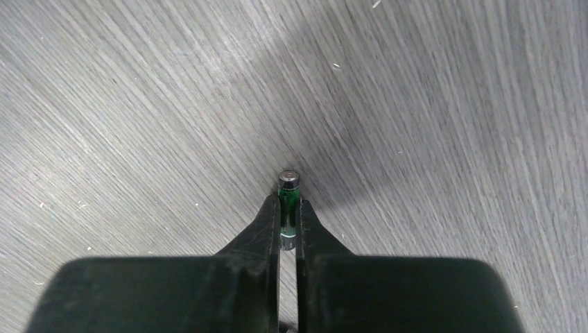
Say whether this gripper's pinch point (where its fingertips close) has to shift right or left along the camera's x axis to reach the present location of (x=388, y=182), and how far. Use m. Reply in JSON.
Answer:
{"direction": "right", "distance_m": 0.047}

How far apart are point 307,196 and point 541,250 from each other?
0.429ft

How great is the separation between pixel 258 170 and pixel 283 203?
0.021 m

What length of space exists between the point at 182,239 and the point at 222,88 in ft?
0.299

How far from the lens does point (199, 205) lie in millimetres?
154

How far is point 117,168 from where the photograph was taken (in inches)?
5.71

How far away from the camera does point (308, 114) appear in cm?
12.7

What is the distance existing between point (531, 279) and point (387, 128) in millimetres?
133

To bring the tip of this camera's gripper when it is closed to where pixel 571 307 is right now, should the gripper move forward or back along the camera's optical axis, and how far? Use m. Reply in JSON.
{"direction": "forward", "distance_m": 0.031}

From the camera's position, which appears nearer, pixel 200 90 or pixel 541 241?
pixel 200 90

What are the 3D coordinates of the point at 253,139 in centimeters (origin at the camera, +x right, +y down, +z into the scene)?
(-1.9, -1.3, 13.4)

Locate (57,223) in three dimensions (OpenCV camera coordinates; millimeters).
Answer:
(-133, 31, 166)

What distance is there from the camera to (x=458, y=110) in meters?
0.123

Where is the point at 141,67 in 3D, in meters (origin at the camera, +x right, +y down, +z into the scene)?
(-0.062, -0.040, 0.120)

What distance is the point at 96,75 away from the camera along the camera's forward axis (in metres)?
0.123

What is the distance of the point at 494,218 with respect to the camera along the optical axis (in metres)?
0.150

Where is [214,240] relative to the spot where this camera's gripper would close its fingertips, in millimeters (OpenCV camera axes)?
(-42, 24, 17)

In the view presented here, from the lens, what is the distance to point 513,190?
14.1 cm

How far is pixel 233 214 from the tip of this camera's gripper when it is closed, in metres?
0.031

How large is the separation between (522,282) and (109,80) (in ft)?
0.781

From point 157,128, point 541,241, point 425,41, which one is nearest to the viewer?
point 425,41

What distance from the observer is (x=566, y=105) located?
0.394 feet

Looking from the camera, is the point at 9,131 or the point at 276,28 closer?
the point at 276,28

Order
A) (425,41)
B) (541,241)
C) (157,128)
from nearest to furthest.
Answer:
(425,41) < (157,128) < (541,241)

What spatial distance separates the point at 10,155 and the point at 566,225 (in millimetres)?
278

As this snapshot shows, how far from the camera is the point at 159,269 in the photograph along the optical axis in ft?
0.108
